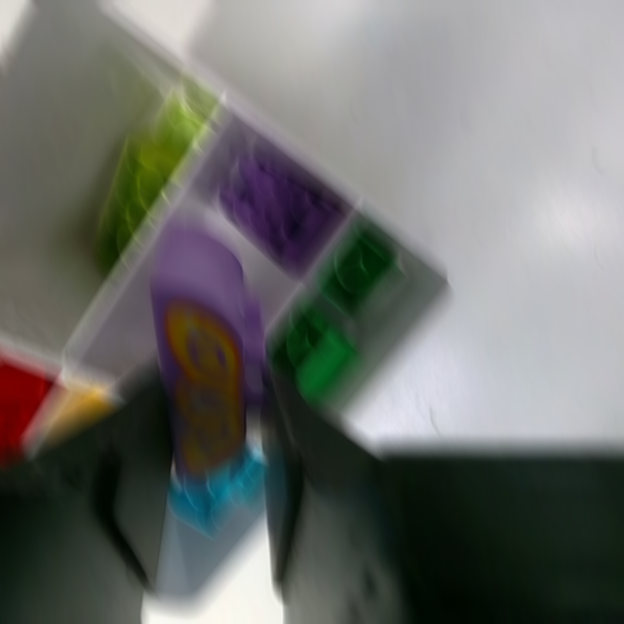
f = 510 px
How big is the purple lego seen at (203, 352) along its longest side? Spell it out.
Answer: seven centimetres
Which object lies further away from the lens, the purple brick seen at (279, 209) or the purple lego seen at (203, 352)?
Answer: the purple brick
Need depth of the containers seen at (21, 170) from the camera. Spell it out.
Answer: sixteen centimetres
